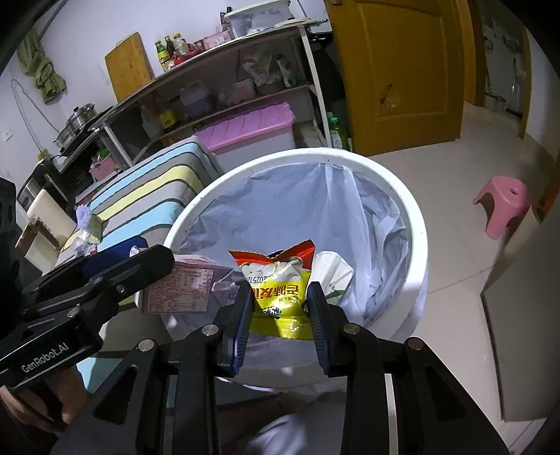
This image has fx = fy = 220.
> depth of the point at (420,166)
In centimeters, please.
About 89.9 cm
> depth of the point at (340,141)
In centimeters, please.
About 95.0 cm
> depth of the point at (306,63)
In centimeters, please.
About 88.4 cm
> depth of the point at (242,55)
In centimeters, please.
About 90.1 cm
